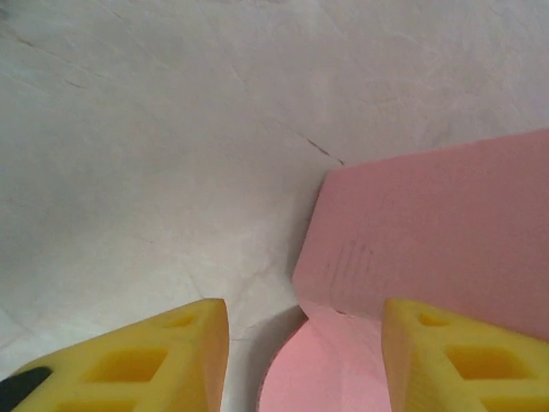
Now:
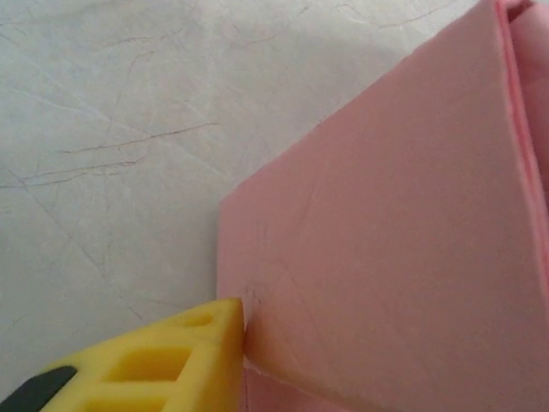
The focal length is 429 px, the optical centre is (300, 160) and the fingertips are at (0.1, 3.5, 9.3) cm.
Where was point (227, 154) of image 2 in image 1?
[347, 15]
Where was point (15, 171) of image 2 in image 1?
out of view
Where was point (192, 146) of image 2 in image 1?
[322, 0]
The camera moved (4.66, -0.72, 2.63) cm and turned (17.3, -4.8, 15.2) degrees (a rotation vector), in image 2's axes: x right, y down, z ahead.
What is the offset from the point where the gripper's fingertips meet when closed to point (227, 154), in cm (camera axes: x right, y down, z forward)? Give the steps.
Match in image 1: (347, 15)
Lens distortion: small
With the camera's turn undone = (347, 15) rotated by (-17.3, 4.8, -15.2) degrees = (359, 136)
Disparity in x = 359 - 227 = 132 px
Pixels from centre = 359 - 300 = 59 px
Depth = (focal length × move right - pixels from centre × move ahead) / disparity = (429 × 4.66 - 59 × 2.63) / 132 = (1999.14 - 155.17) / 132 = 1843.97 / 132 = 14.0 cm
Right of the camera = (x - centre x) × depth / focal length = (227 - 300) × 14.0 / 429 = -2.4 cm
Down from the camera = (y - centre y) × depth / focal length = (154 - 160) × 14.0 / 429 = -0.2 cm
Offset = (right, down, depth) - fingertips = (-2.4, -0.2, 14.0) - (0.1, 3.5, 9.3) = (-2.5, -3.7, 4.7) cm
Is that point where the fingertips would close? no
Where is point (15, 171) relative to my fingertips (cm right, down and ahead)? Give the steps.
Match in image 1: out of view, so can't triangulate
Estimated depth ≈ 11.3 cm
Right of the camera = (x - centre x) × depth / focal length = (15 - 300) × 11.3 / 429 = -7.5 cm
Down from the camera = (y - centre y) × depth / focal length = (171 - 160) × 11.3 / 429 = 0.3 cm
Offset = (right, down, depth) - fingertips = (-7.5, 0.3, 11.3) - (0.1, 3.5, 9.3) = (-7.6, -3.2, 2.0) cm
Is that point where the fingertips would close? no
